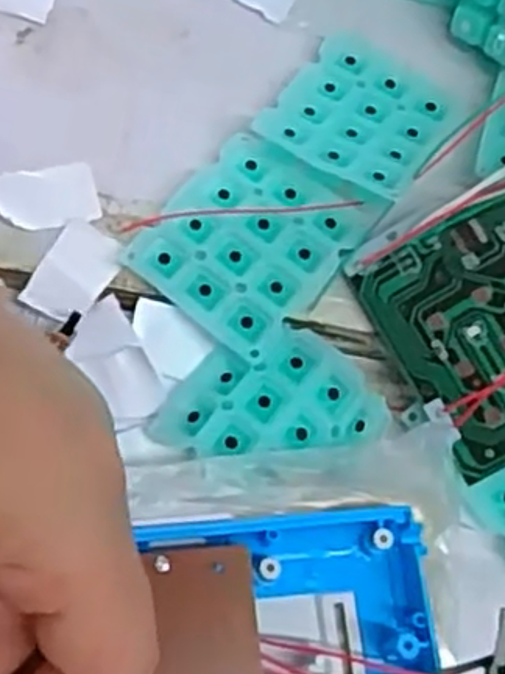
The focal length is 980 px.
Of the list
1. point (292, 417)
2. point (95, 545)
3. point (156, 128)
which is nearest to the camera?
point (95, 545)

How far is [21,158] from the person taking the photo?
0.959 ft

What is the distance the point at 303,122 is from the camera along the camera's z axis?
0.981 feet

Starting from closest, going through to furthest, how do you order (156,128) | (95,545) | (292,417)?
(95,545)
(292,417)
(156,128)

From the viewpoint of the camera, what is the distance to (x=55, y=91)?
305 mm

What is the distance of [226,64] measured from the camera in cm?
31.9

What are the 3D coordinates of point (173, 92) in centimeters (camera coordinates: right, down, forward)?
(-2.6, -7.9, 31.2)

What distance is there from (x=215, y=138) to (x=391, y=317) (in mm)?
78

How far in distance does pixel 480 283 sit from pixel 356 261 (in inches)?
1.44

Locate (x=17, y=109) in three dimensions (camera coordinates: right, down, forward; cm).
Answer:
(-7.4, -7.1, 30.0)

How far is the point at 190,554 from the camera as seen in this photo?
0.237m

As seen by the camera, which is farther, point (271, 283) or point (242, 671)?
point (271, 283)

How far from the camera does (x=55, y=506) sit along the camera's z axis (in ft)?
0.536

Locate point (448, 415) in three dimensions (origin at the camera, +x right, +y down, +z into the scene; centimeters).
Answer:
(5.5, 2.2, 27.9)

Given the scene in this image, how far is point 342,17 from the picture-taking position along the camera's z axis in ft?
1.082

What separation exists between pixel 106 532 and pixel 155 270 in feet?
0.402

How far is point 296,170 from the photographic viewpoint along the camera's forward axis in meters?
0.298

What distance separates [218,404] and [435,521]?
0.214ft

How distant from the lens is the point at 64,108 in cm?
30.3

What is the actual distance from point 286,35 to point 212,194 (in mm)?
71

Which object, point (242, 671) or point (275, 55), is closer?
point (242, 671)

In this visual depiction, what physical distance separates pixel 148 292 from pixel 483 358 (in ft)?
0.318

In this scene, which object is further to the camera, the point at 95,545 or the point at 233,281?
the point at 233,281
